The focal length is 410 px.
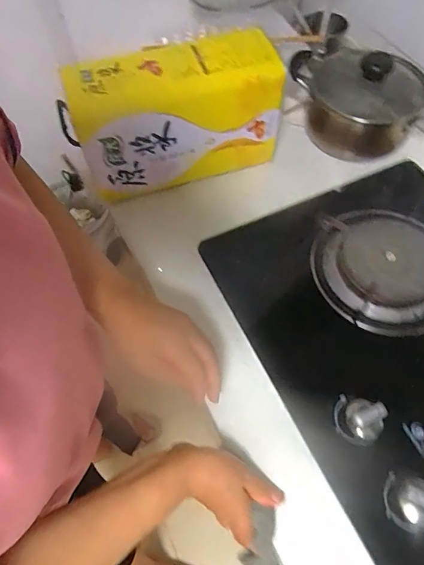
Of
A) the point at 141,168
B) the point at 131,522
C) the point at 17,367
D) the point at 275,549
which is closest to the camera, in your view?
the point at 17,367

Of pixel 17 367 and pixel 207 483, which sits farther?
pixel 207 483

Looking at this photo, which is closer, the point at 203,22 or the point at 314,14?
the point at 203,22

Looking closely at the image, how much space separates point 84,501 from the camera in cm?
35.8

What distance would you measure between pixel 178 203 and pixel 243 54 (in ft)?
0.740

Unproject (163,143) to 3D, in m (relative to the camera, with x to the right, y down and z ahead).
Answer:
(-0.068, -0.195, 0.575)

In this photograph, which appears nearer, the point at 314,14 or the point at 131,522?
the point at 131,522

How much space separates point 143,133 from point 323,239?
11.44 inches

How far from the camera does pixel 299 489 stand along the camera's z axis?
17.71 inches

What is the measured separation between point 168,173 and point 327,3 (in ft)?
1.536

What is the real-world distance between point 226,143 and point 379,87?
26.2 cm

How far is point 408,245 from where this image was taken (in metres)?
0.566

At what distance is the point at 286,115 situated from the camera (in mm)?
741

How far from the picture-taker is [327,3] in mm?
761

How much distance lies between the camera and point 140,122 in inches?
20.96

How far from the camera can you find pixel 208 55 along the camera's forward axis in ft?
1.756

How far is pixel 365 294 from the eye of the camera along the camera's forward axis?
0.534 m

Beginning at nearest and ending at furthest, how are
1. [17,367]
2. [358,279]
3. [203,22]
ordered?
[17,367] → [358,279] → [203,22]

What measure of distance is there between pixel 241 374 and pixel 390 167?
1.400 feet

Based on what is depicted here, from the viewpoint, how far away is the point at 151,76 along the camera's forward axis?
52.6 centimetres

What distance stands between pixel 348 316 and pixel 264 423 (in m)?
0.181

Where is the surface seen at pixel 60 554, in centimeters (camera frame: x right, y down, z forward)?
(-11.9, 21.4, 32.1)

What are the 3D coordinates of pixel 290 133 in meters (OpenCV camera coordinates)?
(0.138, -0.265, 0.725)
